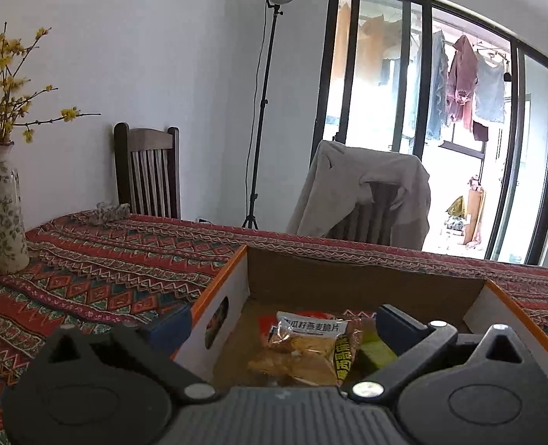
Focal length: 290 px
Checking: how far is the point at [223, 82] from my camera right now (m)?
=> Its depth is about 1.57 m.
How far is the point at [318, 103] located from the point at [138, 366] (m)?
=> roughly 1.93 m
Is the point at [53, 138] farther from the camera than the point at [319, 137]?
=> no
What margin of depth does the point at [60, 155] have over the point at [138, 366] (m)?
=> Approximately 0.45 m.
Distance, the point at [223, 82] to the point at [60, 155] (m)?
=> Somewhere around 1.27 m.
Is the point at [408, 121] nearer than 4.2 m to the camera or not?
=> yes
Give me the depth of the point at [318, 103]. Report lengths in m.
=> Estimated at 1.78 m.
